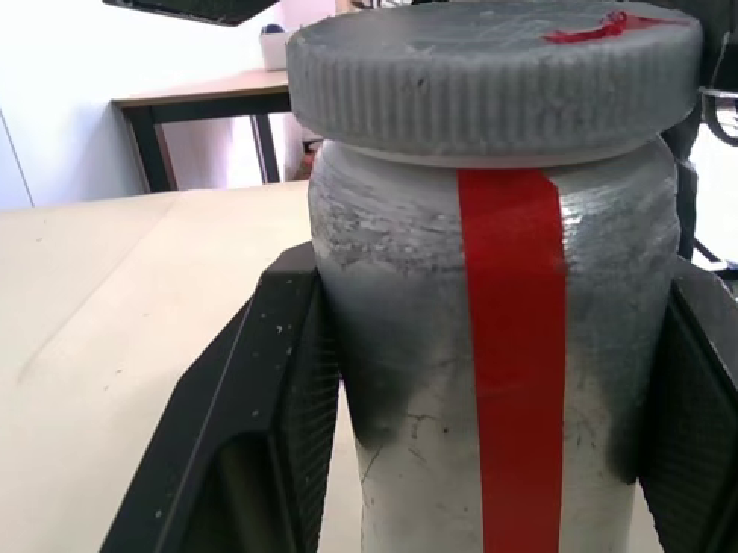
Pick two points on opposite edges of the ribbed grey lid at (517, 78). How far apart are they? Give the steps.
True span: about 4.5 cm
Edges: (290, 78), (696, 78)
Apparent span = 696 - 290 = 406 px
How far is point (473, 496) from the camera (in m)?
0.07
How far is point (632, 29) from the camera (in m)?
0.06
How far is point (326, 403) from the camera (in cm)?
7.8
